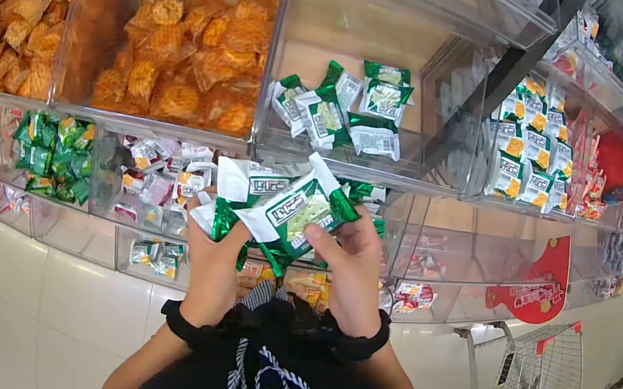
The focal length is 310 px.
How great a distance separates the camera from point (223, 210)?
0.932 ft

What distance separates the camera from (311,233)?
0.278 m

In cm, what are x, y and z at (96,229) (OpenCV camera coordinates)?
(-66.7, 12.8, 81.2)

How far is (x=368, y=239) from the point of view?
0.299 m

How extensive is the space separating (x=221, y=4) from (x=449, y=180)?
19.26 inches

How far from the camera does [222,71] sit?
0.432 meters

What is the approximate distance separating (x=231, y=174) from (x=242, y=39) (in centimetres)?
25.7

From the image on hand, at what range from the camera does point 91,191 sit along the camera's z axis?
0.479 m

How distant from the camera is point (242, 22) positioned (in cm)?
42.8

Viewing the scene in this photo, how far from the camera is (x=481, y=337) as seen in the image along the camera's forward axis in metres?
1.438

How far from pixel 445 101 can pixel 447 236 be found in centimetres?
48.2

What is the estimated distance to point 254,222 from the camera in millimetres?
265

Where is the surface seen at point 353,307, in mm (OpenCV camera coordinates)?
(41, 106, 279)

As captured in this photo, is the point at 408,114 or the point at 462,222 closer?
the point at 408,114

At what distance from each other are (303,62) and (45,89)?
1.469 ft

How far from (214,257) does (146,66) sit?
31.2 cm

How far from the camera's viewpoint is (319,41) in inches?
21.17

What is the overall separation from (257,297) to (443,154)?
15.81 inches

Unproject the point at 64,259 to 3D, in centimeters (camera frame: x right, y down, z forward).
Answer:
(-109.1, 33.6, 106.6)
